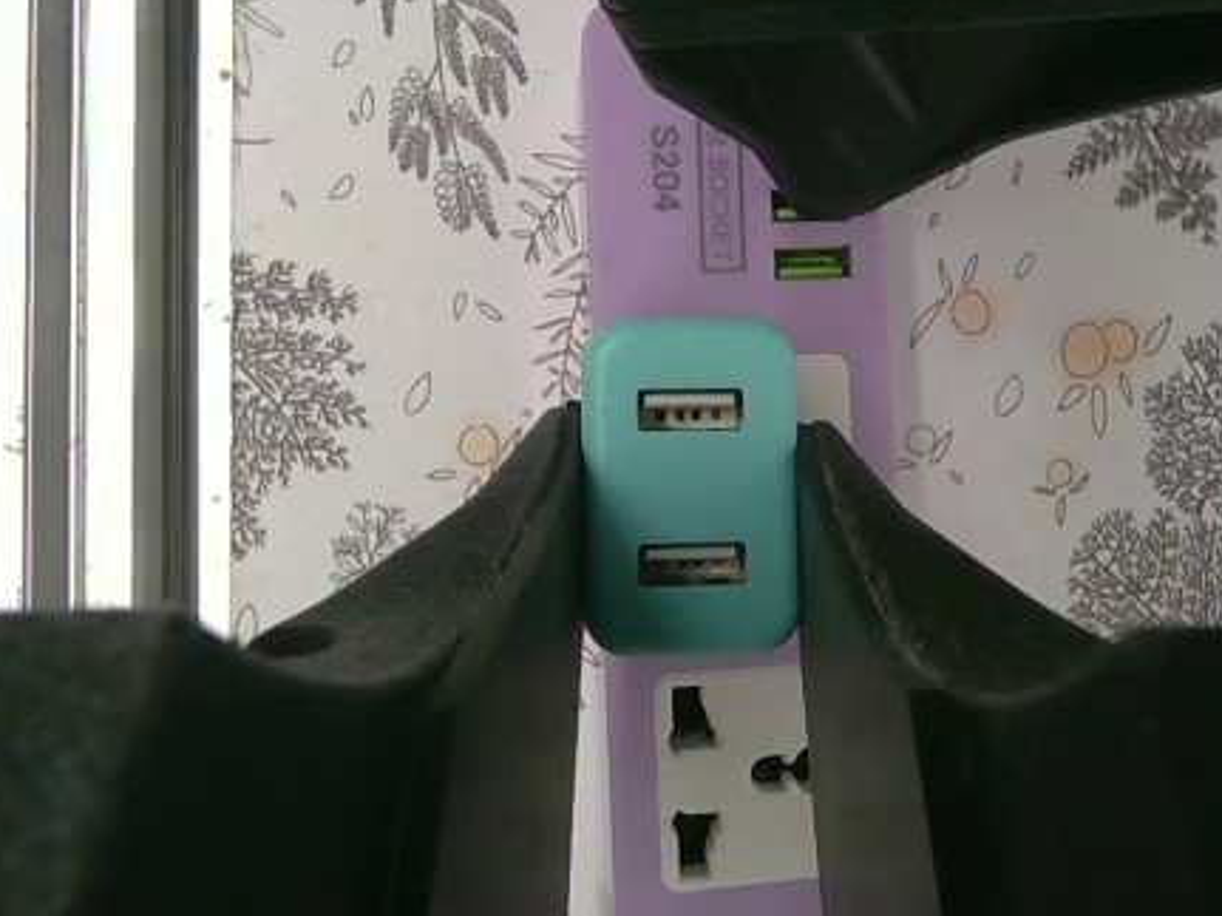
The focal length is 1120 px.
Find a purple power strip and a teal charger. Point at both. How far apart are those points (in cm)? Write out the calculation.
Purple power strip: at (684, 233), depth ≈ 17.6 cm
Teal charger: at (690, 401), depth ≈ 13.1 cm
Difference in the image plane ≈ 2.2 cm
Depth difference = 17.6 - 13.1 = 4.5 cm
Distance = √(difference in the image plane² + depth difference²) = √(2.2² + 4.5²) = 5.0 cm
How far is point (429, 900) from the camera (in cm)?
6.2
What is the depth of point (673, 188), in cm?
17.6
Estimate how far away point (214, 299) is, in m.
0.202
